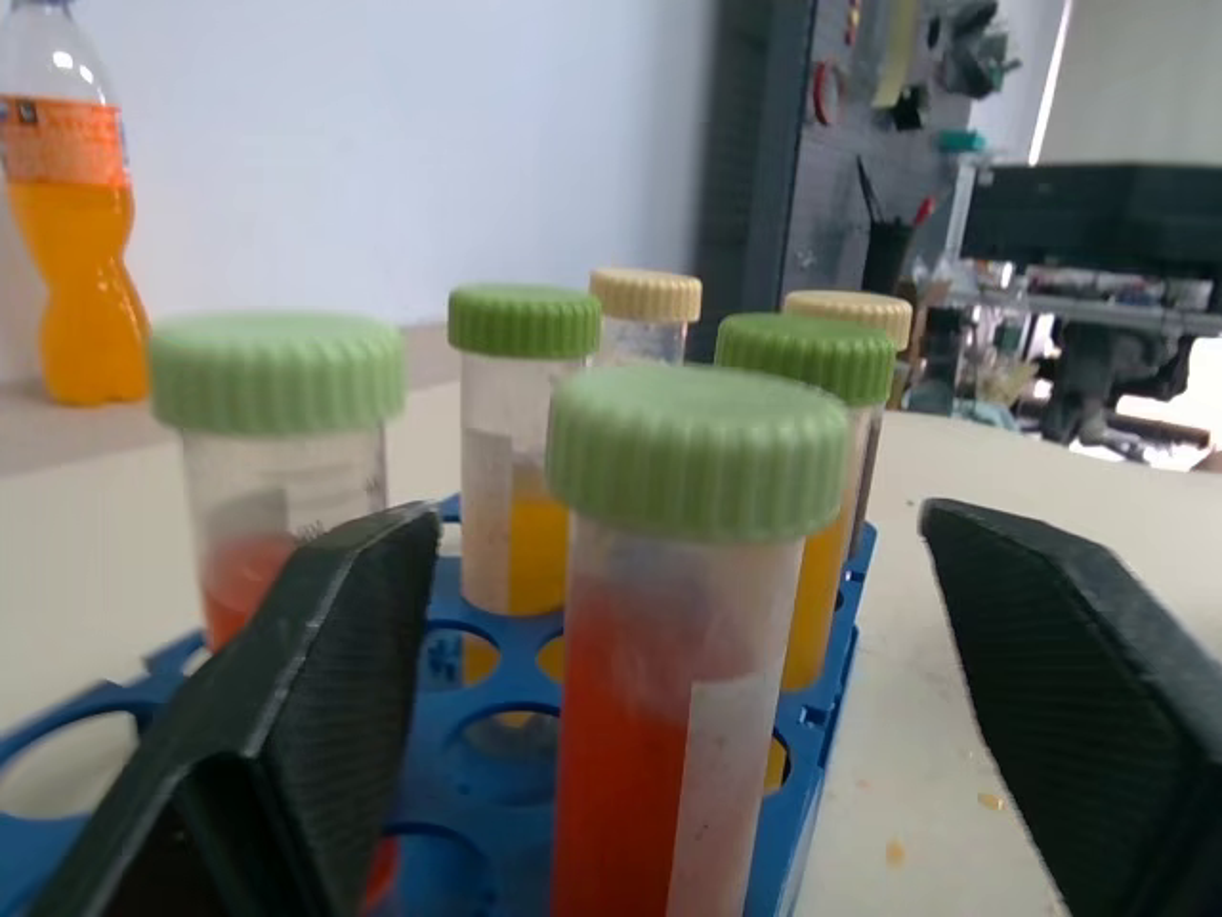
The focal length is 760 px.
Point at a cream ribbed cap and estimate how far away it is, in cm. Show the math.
Location: (631, 295)
Endpoints: (644, 322), (646, 272)
Size in pixels = √((646 - 644)² + (322 - 272)²) = 50 px
Actual size ≈ 1.3 cm
Depth = focal length · actual size / size in pixels = 760 · 1.3 / 50 = 19.8 cm
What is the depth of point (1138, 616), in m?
0.066
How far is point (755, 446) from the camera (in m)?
0.073
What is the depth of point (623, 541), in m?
0.079
